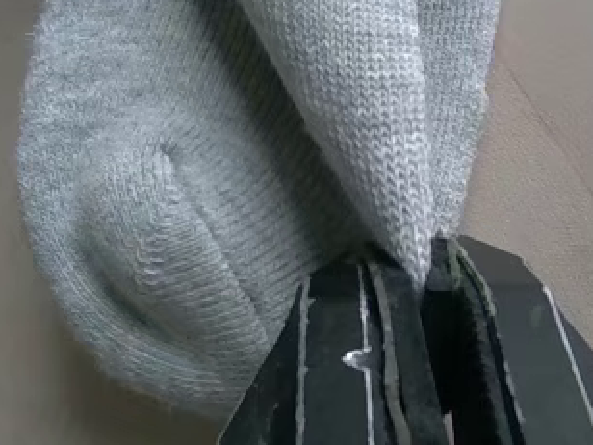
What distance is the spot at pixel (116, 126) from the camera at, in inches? It's 4.3 inches away.
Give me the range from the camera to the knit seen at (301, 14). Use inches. 3.6 inches, roughly.
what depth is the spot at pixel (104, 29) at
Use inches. The camera is 4.6 inches from the spot at pixel (104, 29).
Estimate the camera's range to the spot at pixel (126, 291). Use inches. Approximately 3.9 inches.
